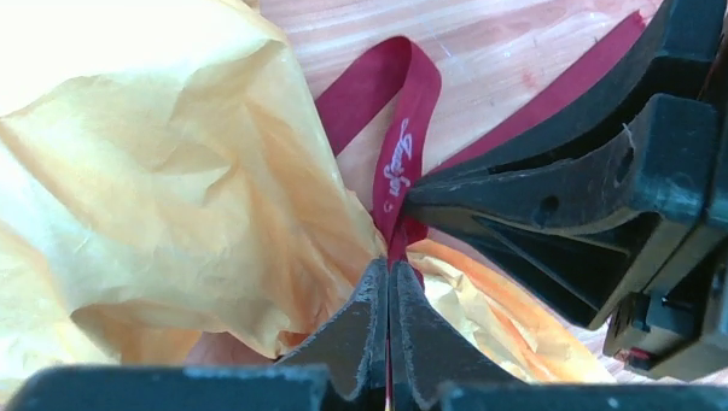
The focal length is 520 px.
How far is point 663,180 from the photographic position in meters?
0.086

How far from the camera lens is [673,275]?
0.106 meters

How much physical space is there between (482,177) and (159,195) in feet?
0.299

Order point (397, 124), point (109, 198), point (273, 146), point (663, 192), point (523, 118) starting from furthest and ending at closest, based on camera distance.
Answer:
point (523, 118) → point (397, 124) → point (273, 146) → point (109, 198) → point (663, 192)

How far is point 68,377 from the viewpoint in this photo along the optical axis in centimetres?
3.5

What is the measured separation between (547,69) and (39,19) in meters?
0.249

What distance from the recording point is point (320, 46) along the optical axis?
9.90 inches

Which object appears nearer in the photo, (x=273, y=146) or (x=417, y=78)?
(x=273, y=146)

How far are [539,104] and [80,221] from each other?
0.242m

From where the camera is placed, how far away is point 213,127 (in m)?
0.135

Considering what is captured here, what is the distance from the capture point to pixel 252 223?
0.474ft

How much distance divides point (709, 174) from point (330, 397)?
8.0 cm

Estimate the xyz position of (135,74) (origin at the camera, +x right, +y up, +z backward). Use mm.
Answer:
(-49, 28, -115)

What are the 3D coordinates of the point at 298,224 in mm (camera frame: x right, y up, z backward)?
(-19, -6, -160)

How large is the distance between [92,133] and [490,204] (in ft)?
0.332

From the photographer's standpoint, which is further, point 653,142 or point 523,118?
point 523,118

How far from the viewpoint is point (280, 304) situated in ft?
0.497

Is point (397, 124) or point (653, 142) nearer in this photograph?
point (653, 142)

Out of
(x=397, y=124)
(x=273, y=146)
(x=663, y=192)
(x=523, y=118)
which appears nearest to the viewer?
(x=663, y=192)

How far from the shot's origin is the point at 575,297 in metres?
0.163

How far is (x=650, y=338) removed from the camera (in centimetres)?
12.8

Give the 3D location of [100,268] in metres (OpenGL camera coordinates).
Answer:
(-0.053, -0.013, -0.108)

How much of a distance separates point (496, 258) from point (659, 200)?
97 mm
